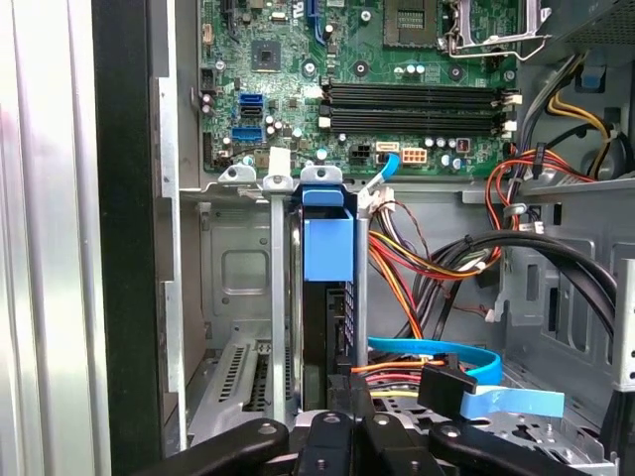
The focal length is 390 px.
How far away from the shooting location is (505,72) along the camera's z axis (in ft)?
1.015

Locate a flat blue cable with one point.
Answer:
(487, 369)

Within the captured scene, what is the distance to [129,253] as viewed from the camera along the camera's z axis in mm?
143

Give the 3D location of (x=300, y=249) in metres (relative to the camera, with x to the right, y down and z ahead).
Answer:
(-0.008, 0.003, 0.171)

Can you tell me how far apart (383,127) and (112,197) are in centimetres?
21.5

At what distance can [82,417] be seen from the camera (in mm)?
318

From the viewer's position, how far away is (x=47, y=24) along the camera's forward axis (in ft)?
0.968

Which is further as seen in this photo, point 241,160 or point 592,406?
point 241,160

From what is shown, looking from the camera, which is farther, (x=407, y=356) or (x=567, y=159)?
(x=567, y=159)

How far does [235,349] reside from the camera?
29.9cm

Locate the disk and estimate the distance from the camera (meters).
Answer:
[328,248], 0.165 meters

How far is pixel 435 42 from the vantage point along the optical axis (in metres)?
0.302

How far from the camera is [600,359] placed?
9.05 inches

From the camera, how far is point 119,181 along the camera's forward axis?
14.1 centimetres

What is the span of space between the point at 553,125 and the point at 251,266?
279mm

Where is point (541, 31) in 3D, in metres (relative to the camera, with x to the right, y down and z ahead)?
(0.164, -0.155, 0.285)

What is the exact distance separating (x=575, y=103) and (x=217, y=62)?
0.295 metres

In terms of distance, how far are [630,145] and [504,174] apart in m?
0.118

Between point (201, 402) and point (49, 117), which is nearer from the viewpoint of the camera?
point (201, 402)
